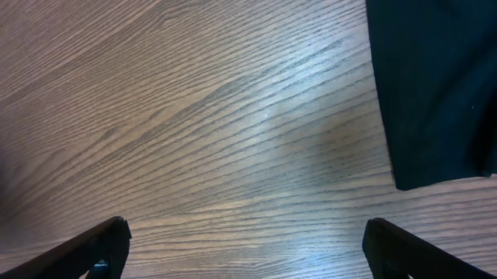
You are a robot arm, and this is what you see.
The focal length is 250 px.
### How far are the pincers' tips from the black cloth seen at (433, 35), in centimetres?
20.9

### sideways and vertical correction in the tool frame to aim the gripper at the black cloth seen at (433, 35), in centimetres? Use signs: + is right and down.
(14.4, -6.4)

